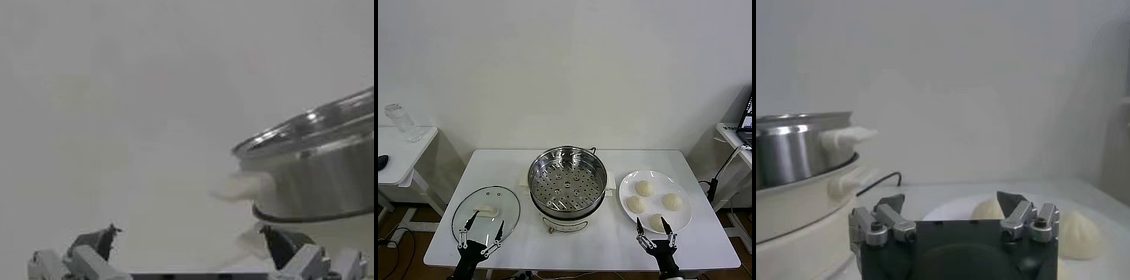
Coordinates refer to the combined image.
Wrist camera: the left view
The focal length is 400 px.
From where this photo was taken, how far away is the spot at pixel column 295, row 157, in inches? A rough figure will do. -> 13in, roughly.
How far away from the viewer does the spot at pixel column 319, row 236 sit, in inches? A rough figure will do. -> 13in from the camera.
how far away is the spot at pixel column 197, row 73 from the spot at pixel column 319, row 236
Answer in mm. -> Approximately 432mm.
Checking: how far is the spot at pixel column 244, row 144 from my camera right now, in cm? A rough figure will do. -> I'd estimate 49cm.
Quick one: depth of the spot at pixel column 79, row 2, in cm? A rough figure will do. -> It's roughly 66cm from the lens.
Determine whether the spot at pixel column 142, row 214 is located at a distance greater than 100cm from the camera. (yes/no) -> no
